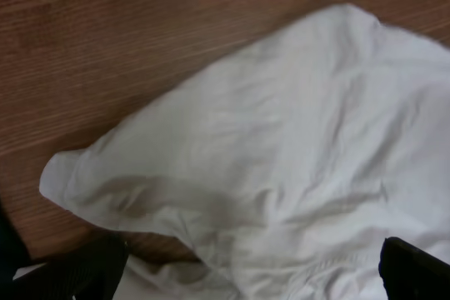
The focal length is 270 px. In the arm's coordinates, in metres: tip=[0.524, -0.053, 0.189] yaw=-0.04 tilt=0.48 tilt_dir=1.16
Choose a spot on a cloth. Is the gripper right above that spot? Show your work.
Cloth: at (331, 145)
Spot straight below the gripper: (218, 180)
Offset right in the picture ≈ 0.127 m
Offset up in the picture ≈ 0.038 m
Picture right, in the arm's axes = (cos(yaw), sin(yaw)) = (cos(-0.04), sin(-0.04)) = (0.999, -0.040)
Picture up, in the arm's axes = (-sin(yaw), cos(yaw)) = (0.040, 0.999)
Move = offset right · picture right + offset up · picture up = 0.127 · (0.999, -0.040) + 0.038 · (0.040, 0.999) = (0.128, 0.033) m
Goal = tip + move = (0.524, -0.053) + (0.128, 0.033) = (0.652, -0.020) m
Length of the move = √(0.128² + 0.033²) = 0.132 m
Lined up (within 0.02 m)? 0.132 ≥ 0.02, so no
